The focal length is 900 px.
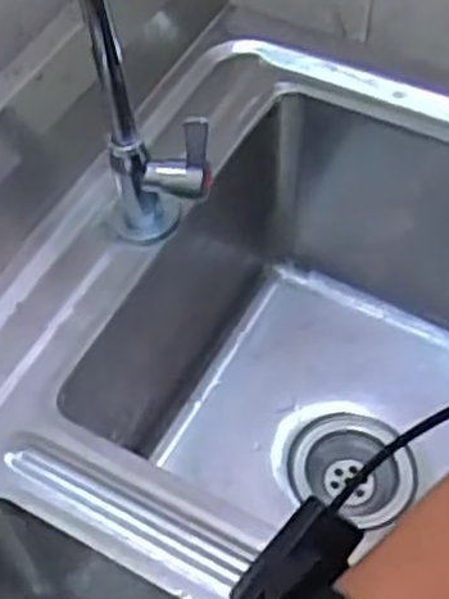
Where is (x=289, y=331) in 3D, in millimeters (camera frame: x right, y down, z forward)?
(65, 32, 925)

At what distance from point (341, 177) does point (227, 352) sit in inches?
8.14

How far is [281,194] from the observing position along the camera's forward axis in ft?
2.927

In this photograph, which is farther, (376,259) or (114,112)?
(376,259)

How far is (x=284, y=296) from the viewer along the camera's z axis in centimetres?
94.6

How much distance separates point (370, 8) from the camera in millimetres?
878

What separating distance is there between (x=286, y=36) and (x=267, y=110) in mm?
82

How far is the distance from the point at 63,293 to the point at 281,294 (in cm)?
34.6

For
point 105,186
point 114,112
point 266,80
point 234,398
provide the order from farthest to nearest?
point 234,398, point 266,80, point 105,186, point 114,112

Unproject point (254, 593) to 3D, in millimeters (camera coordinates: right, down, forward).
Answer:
(14, 139, 431)

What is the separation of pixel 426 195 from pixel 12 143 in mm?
364

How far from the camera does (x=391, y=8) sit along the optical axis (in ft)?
2.857

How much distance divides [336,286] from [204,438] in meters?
0.223

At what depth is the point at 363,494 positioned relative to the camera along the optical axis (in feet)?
2.784

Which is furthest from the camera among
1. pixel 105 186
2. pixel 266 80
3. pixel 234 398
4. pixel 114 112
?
pixel 234 398

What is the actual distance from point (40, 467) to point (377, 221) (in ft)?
1.420

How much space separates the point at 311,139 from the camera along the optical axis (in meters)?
0.815

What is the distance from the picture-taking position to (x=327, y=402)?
88.9 centimetres

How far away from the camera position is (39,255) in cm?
66.3

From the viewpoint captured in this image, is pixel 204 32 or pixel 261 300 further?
pixel 261 300

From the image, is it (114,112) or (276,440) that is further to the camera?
(276,440)

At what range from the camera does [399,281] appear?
2.971 ft

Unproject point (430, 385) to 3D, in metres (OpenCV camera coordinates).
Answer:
(0.198, 0.083, 0.888)
